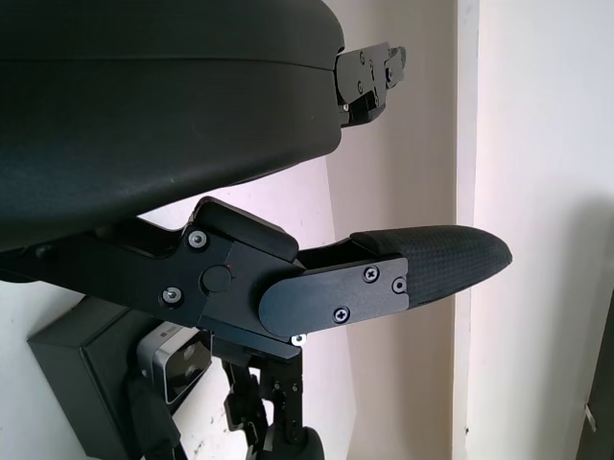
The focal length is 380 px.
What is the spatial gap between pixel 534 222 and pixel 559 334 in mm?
174

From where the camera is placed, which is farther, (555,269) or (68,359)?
(555,269)

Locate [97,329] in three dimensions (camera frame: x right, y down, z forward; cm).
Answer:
(-9.6, 4.7, 17.1)

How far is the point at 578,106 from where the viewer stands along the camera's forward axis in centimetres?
39.3

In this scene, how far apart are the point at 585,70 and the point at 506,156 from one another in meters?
0.11

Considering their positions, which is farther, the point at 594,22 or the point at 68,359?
the point at 594,22

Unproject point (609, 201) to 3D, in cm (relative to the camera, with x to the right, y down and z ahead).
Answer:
(34.1, -2.8, 41.9)

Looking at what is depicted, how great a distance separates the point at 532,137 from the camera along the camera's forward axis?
0.42 meters

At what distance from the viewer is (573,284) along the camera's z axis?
1.546 feet

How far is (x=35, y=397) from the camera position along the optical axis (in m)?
0.18

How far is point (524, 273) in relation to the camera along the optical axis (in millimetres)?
488

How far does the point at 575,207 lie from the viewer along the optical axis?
43.3cm

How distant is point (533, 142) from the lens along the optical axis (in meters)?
0.42

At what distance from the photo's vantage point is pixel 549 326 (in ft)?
1.67

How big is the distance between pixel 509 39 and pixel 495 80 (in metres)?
0.04

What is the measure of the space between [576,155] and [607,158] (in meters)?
0.03

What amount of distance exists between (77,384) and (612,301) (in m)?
0.57

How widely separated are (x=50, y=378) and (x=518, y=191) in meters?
0.48

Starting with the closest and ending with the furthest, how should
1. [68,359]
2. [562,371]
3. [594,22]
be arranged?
[68,359] < [594,22] < [562,371]

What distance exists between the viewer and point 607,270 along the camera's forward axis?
451 mm

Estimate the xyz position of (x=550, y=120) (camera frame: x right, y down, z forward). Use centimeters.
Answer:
(26.6, -11.6, 40.7)

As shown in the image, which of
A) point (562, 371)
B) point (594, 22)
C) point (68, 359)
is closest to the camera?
point (68, 359)
